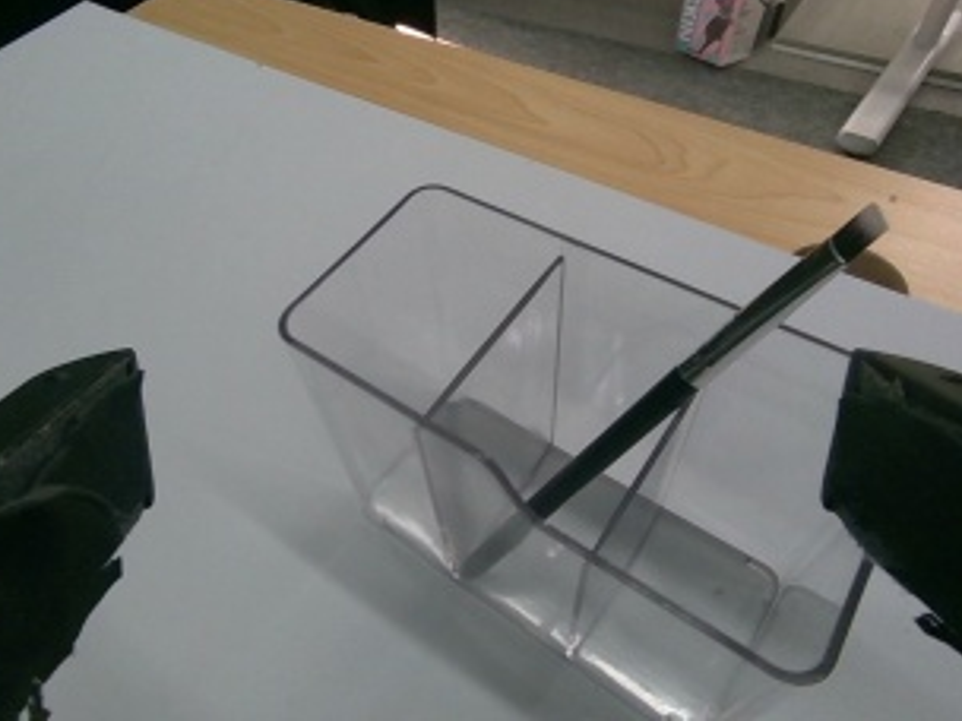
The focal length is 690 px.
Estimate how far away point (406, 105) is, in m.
0.421
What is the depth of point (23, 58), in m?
0.476
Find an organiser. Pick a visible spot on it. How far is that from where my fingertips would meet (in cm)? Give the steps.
Where the fingertips would meet: at (473, 381), depth ≈ 11.2 cm
Organiser: at (526, 311), depth ≈ 16.8 cm
Forward = object depth - fingertip depth = 16.8 - 11.2 = 5.6 cm
Right of the fingertips ≈ 1.7 cm
Down from the fingertips ≈ -1.4 cm
Straight-line distance = √(forward² + right² + down²) = √(5.6² + 1.7² + (-1.4)²) = 6.0 cm
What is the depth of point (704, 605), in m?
0.205
